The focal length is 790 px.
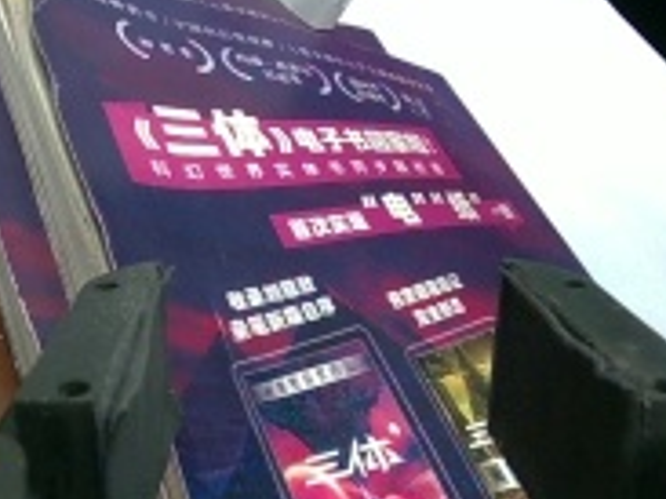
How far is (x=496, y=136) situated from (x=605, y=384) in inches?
10.88

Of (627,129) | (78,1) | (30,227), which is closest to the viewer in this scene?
(30,227)

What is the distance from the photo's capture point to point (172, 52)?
209mm

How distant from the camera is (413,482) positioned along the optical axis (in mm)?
154

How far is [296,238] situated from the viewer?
0.608ft

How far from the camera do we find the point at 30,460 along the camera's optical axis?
0.068 meters

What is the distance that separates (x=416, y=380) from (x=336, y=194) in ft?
0.185

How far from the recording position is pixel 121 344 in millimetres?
79

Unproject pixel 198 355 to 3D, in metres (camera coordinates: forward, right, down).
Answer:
(0.145, -0.025, 0.020)

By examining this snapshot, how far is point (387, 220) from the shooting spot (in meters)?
0.213

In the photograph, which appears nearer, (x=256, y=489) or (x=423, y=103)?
(x=256, y=489)

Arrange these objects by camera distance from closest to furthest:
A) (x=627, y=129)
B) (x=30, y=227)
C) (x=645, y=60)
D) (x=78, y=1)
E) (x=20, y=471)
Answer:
(x=20, y=471), (x=30, y=227), (x=78, y=1), (x=627, y=129), (x=645, y=60)

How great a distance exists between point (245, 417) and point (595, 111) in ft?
1.175

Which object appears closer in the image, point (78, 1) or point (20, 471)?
point (20, 471)

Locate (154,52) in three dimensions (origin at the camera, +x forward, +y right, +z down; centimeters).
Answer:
(20.3, -4.6, -5.1)

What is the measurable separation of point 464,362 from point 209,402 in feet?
0.241

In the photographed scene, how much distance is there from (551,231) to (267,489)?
174 millimetres

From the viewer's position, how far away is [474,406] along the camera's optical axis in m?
0.181

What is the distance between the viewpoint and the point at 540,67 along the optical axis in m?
0.446

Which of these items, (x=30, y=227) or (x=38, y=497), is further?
(x=30, y=227)

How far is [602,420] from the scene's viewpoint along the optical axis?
0.079m

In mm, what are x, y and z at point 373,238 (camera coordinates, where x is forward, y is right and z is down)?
(204, 10, -3)

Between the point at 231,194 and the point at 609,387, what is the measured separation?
0.118 m
